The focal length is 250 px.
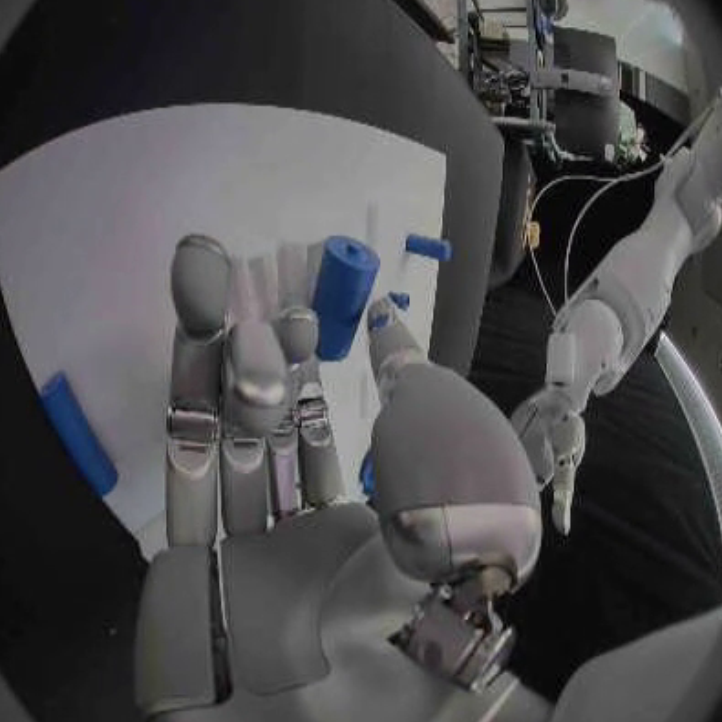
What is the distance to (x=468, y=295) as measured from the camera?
1.590ft

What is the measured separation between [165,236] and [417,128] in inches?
9.47

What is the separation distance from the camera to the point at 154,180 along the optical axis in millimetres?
71

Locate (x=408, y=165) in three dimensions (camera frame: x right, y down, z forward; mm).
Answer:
(47, -148, 202)

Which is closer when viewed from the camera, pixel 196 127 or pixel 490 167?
pixel 196 127

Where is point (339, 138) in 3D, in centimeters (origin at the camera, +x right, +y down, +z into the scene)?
(-1.3, -12.0, 13.8)

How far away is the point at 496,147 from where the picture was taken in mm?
426

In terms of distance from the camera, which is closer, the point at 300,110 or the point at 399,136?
the point at 300,110

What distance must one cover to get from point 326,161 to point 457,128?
25.9 cm

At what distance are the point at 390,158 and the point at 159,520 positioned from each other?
0.28 metres

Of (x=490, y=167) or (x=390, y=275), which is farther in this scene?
(x=490, y=167)

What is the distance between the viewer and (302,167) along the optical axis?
126 mm

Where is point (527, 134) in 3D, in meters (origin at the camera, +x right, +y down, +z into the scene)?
(0.811, -0.863, 0.831)

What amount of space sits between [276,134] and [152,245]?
0.265 ft

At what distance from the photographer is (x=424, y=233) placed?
0.840 ft

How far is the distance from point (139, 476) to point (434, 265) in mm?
339

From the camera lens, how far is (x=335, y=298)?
0.443ft

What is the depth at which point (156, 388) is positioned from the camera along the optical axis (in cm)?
9.7

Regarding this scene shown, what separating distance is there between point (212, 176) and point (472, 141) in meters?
0.40

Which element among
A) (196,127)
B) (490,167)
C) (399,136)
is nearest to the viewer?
(196,127)

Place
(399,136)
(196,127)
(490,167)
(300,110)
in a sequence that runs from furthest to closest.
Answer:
(490,167)
(399,136)
(300,110)
(196,127)

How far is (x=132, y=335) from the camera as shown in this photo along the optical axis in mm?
82

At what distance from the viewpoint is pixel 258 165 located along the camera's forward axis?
4.20 inches
